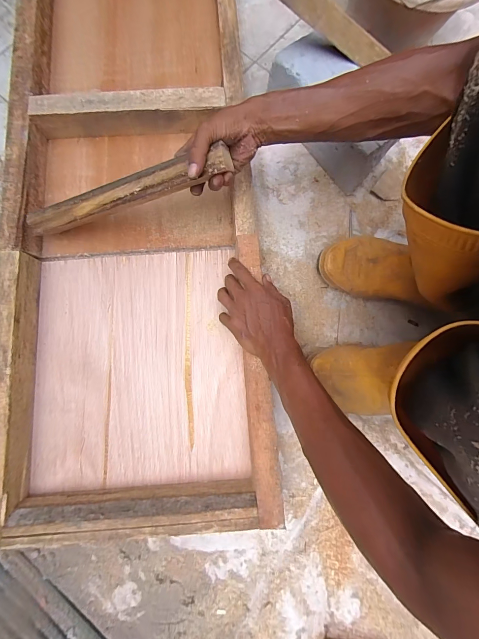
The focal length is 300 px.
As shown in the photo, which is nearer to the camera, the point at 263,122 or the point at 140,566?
the point at 263,122

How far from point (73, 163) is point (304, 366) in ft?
1.767

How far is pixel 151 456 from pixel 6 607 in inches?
11.18

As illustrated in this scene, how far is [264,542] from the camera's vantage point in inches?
19.84

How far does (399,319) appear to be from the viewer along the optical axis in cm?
54.3

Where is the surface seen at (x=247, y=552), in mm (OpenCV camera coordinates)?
(8, 345, 500)

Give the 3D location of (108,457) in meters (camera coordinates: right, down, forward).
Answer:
(-0.206, 0.207, 0.477)

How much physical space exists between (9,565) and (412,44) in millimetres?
1040

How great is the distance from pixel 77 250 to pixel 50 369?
0.669 feet

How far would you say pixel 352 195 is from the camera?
54.5cm

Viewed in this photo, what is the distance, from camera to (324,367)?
478 millimetres

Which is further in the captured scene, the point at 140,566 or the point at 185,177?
the point at 140,566

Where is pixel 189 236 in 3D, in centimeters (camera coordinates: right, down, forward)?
(-9.0, -15.2, 50.9)

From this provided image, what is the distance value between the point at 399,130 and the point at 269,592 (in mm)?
659

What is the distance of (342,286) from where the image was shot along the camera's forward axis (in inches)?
19.64

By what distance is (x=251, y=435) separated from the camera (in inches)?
17.31

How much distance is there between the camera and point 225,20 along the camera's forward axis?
1.584 feet

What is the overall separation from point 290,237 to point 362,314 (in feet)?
0.606

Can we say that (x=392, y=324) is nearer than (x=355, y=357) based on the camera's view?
No

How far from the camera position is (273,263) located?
52.9cm

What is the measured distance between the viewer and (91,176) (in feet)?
1.674
